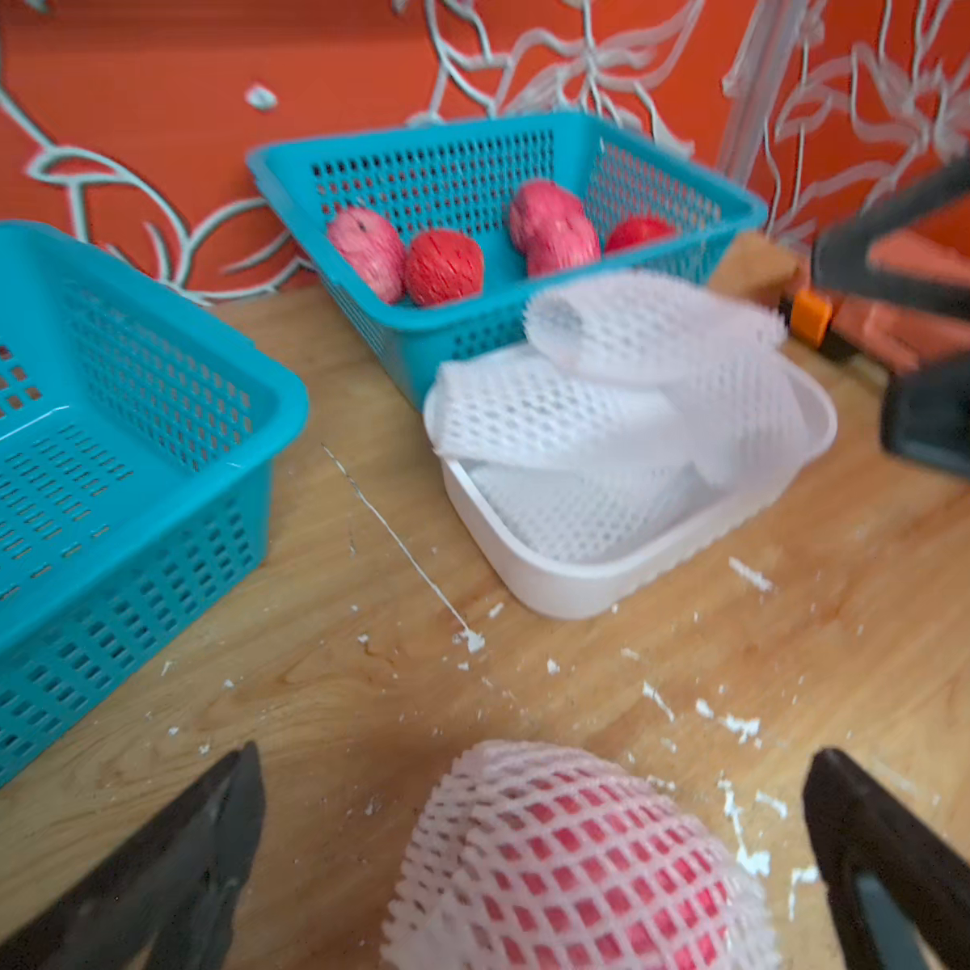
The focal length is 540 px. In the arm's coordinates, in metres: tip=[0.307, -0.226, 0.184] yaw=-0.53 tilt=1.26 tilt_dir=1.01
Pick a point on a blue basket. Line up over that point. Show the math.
Blue basket: pixel (18, 429)
Going straight down, the gripper lands at: (496, 932)
Error right in the image ≈ -0.318 m
Error up in the image ≈ 0.233 m
Image right, in the arm's axes = (cos(yaw), sin(yaw)) = (cos(-0.53), sin(-0.53)) = (0.863, -0.506)
Image up, in the arm's axes = (-sin(yaw), cos(yaw)) = (0.506, 0.863)
Move = error right × image right + error up × image up = -0.318 × (0.863, -0.506) + 0.233 × (0.506, 0.863) = (-0.157, 0.362) m
Goal = tip + move = (0.307, -0.226) + (-0.157, 0.362) = (0.150, 0.136) m
Distance to move = √((-0.157)² + 0.362²) = 0.395 m
Already lined up (within 0.02 m)? 0.395 ≥ 0.02, so no
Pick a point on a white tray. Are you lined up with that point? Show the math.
White tray: pixel (567, 591)
Going straight down, the gripper lands at: (496, 932)
Error right in the image ≈ 0.027 m
Error up in the image ≈ 0.117 m
Image right, in the arm's axes = (cos(yaw), sin(yaw)) = (cos(-0.53), sin(-0.53)) = (0.863, -0.506)
Image up, in the arm's axes = (-sin(yaw), cos(yaw)) = (0.506, 0.863)
Move = error right × image right + error up × image up = 0.027 × (0.863, -0.506) + 0.117 × (0.506, 0.863) = (0.083, 0.087) m
Goal = tip + move = (0.307, -0.226) + (0.083, 0.087) = (0.390, -0.139) m
Distance to move = √(0.083² + 0.087²) = 0.120 m
Lined up (within 0.02 m)? 0.120 ≥ 0.02, so no
